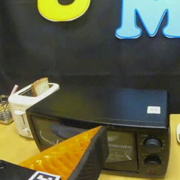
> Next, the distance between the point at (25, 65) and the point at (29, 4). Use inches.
14.1
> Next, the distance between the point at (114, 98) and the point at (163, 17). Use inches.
19.1
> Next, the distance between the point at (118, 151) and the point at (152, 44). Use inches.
22.5
